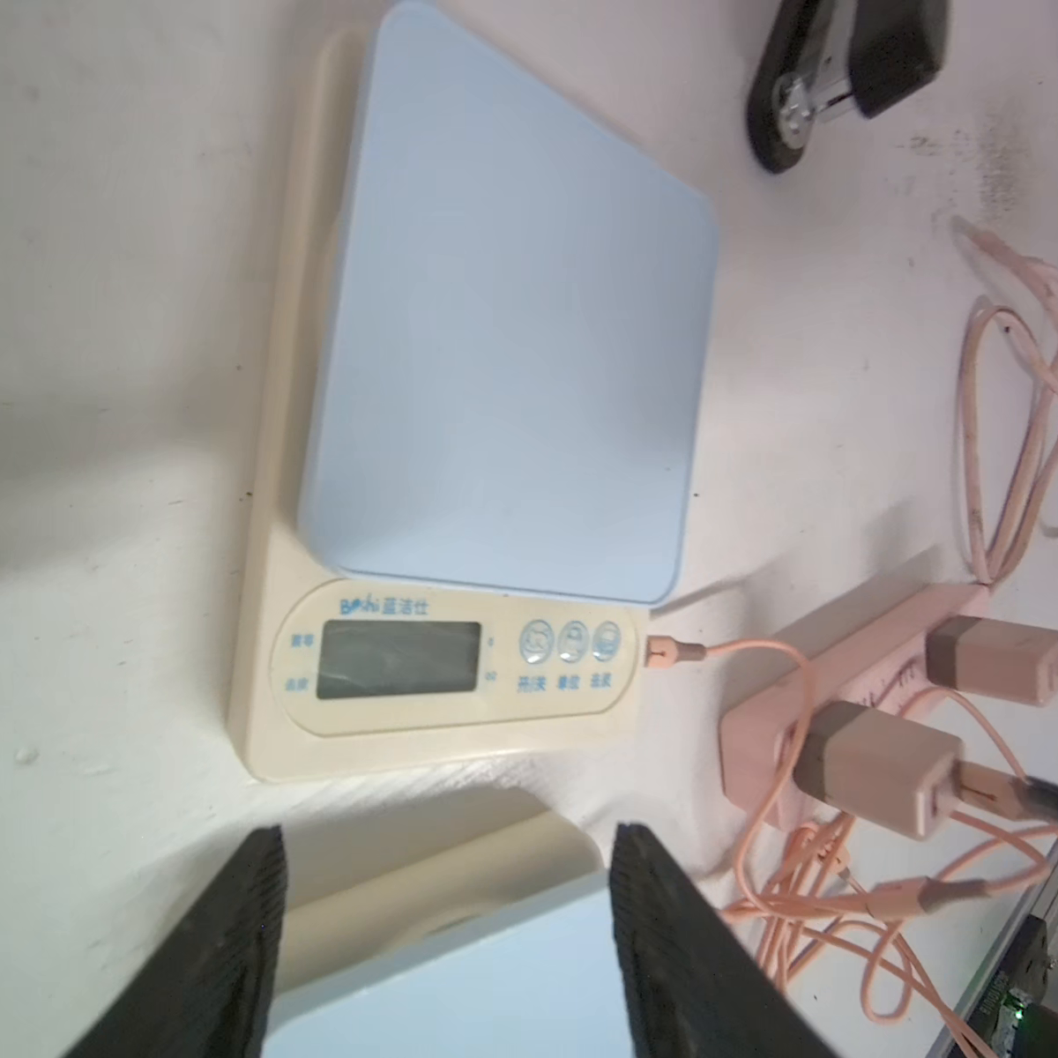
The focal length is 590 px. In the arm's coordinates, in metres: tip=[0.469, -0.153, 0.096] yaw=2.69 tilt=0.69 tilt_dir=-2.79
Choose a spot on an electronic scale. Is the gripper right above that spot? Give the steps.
Electronic scale: pixel (485, 376)
Where the gripper would land: (337, 744)
Offset right in the image ≈ 0.035 m
Offset up in the image ≈ 0.086 m
Image right, in the arm's axes = (cos(yaw), sin(yaw)) = (cos(2.69), sin(2.69)) = (-0.900, 0.436)
Image up, in the arm's axes = (-sin(yaw), cos(yaw)) = (-0.436, -0.900)
Move = offset right × image right + offset up × image up = 0.035 × (-0.900, 0.436) + 0.086 × (-0.436, -0.900) = (-0.069, -0.062) m
Target = tip + move = (0.469, -0.153) + (-0.069, -0.062) = (0.400, -0.215) m
Distance to move = √((-0.069)² + (-0.062)²) = 0.093 m
Lined up (within 0.02 m)? 0.093 ≥ 0.02, so no
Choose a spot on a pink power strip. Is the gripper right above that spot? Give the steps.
Pink power strip: pixel (873, 670)
Where the gripper would land: (337, 744)
Offset right in the image ≈ 0.259 m
Offset up in the image ≈ -0.013 m, ignoring height (the point only appears above the landing spot because of the viewpoint)
Image right, in the arm's axes = (cos(yaw), sin(yaw)) = (cos(2.69), sin(2.69)) = (-0.900, 0.436)
Image up, in the arm's axes = (-sin(yaw), cos(yaw)) = (-0.436, -0.900)
Move = offset right × image right + offset up × image up = 0.259 × (-0.900, 0.436) + (-0.013) × (-0.436, -0.900) = (-0.227, 0.125) m
Target = tip + move = (0.469, -0.153) + (-0.227, 0.125) = (0.242, -0.028) m
Distance to move = √((-0.227)² + 0.125²) = 0.259 m
Lined up (within 0.02 m)? 0.259 ≥ 0.02, so no
